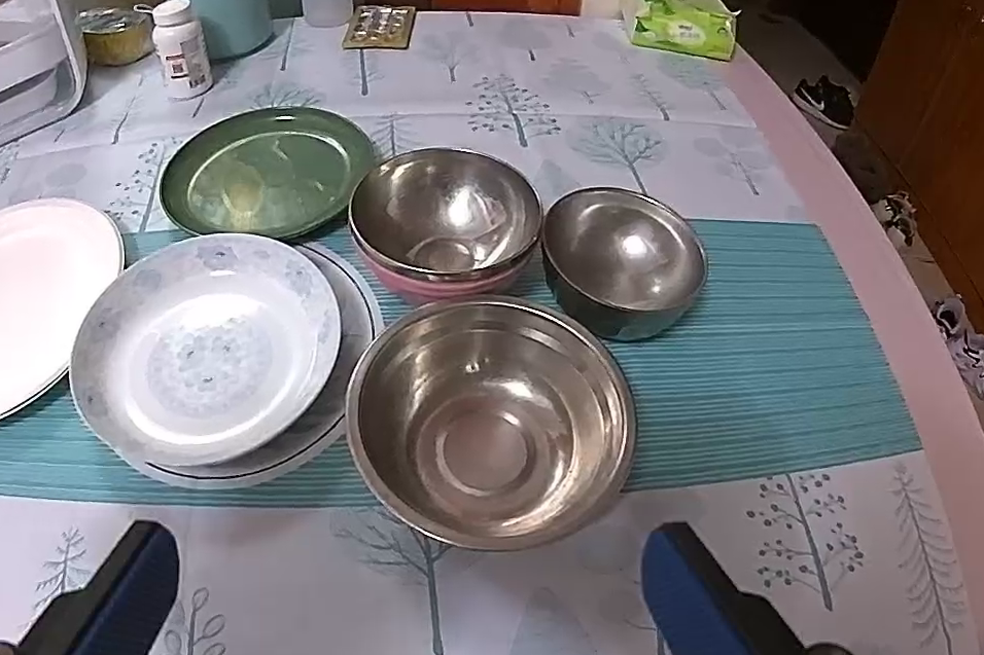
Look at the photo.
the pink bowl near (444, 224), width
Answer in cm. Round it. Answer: About 12 cm across.
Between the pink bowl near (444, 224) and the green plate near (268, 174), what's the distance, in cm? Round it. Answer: 18 cm or so.
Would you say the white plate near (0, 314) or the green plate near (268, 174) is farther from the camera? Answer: My answer is the green plate.
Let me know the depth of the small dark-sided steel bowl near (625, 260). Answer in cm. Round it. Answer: Depth: 41 cm.
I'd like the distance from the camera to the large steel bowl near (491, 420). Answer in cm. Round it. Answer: The large steel bowl near (491, 420) sits about 37 cm away.
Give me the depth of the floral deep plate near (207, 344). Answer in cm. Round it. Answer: It's 41 cm away.
